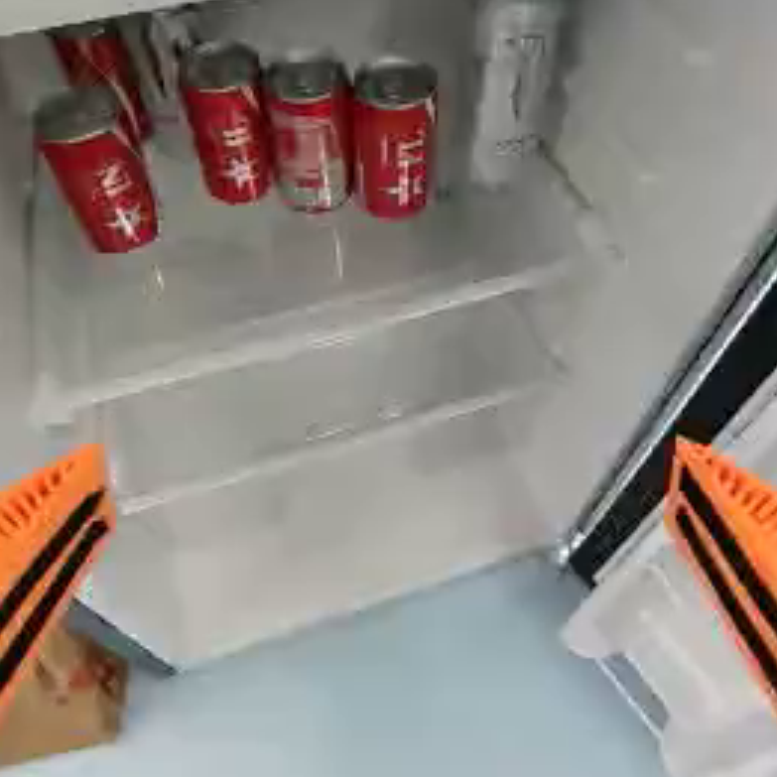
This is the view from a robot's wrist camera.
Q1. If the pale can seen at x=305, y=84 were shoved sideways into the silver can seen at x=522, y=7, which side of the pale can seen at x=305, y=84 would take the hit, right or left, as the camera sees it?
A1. Right.

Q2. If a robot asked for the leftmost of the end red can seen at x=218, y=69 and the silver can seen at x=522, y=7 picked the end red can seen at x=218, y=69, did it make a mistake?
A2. No.

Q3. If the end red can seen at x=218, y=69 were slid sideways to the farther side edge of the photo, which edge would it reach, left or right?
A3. Right.

